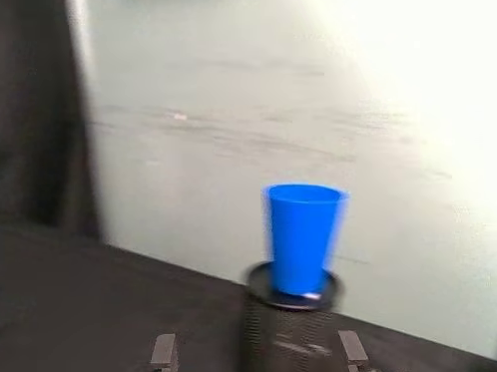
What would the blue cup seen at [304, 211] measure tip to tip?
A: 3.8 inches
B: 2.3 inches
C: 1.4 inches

A

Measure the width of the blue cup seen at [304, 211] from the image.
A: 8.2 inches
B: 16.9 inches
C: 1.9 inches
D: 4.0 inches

C

